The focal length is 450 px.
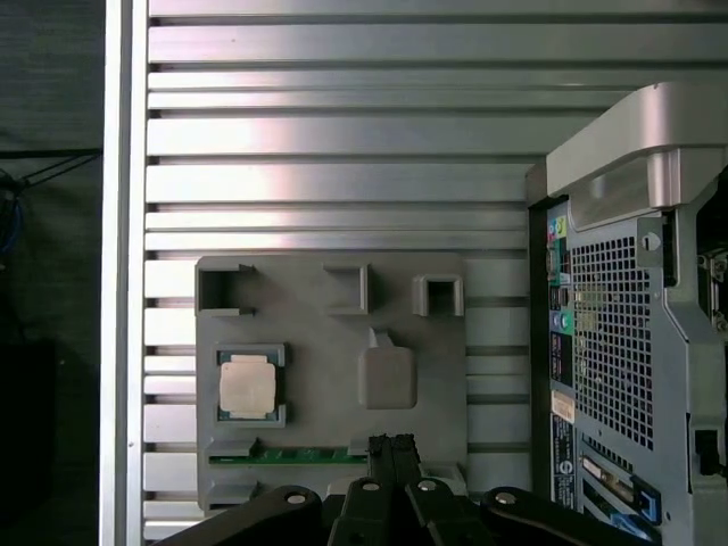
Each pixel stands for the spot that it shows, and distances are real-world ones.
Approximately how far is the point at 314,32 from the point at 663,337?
34.3 cm

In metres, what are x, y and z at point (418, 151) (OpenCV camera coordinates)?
(0.047, -0.105, 0.375)

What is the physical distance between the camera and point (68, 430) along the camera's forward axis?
1.20 metres

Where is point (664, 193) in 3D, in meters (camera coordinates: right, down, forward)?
(0.143, -0.039, 0.210)

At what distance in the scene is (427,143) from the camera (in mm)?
376

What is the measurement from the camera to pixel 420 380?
1.193 feet

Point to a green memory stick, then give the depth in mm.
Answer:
(290, 456), 346 mm

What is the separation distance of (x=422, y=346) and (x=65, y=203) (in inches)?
49.64

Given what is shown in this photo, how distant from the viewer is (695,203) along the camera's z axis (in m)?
0.21

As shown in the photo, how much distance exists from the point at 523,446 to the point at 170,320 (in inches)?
12.18

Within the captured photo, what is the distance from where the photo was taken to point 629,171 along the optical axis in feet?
0.78

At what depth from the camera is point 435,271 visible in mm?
367

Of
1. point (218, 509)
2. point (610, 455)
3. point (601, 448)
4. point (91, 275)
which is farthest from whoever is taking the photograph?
point (91, 275)

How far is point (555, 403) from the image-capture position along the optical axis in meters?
0.34

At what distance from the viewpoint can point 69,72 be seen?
1260 millimetres

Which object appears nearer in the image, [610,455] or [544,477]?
[610,455]

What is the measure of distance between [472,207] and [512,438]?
0.19 metres

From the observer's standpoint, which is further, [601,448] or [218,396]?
[218,396]

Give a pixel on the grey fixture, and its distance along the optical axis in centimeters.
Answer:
(331, 342), 36.5 centimeters
